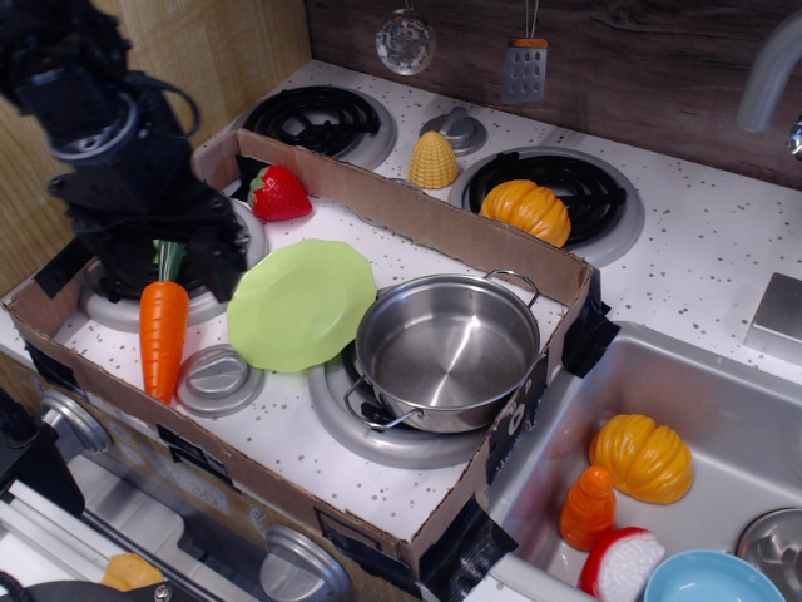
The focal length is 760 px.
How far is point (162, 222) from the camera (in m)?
0.372
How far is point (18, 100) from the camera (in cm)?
30.7
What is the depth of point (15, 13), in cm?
25.8
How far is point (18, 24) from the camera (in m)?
0.271
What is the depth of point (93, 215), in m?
0.379
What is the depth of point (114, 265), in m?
0.397
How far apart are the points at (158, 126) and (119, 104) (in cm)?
2.2
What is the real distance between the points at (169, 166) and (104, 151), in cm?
4.5
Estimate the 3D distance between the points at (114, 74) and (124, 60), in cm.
2.1
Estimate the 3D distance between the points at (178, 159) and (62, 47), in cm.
7.8
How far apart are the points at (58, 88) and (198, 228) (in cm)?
8.6
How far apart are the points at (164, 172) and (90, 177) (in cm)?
3.3
